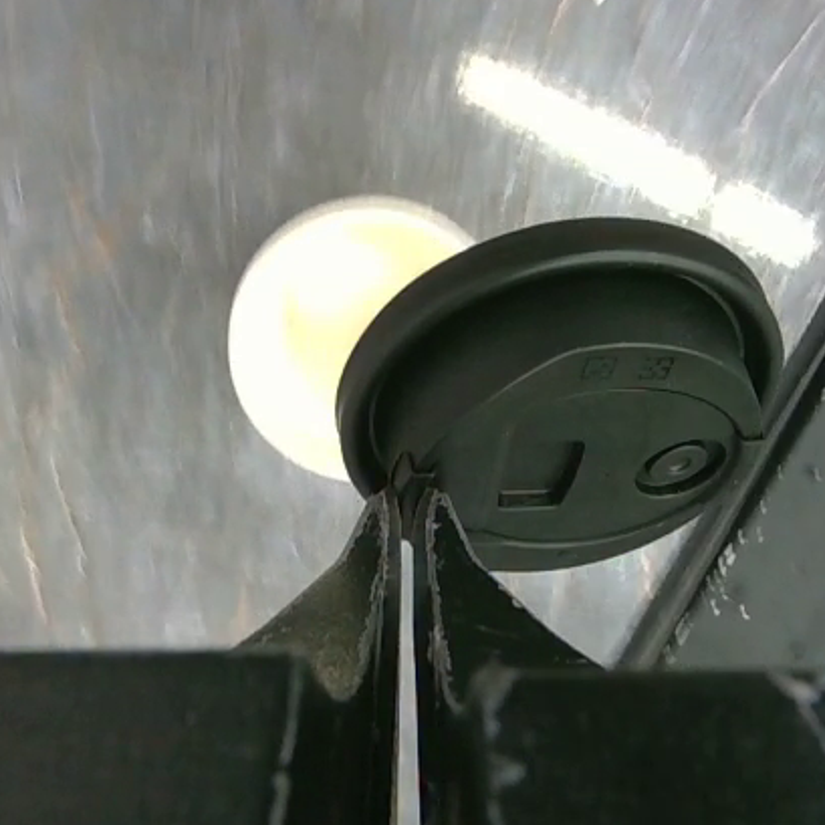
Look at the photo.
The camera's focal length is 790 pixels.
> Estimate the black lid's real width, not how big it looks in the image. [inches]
Approximately 3.3 inches.
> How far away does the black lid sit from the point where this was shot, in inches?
Approximately 5.1 inches.
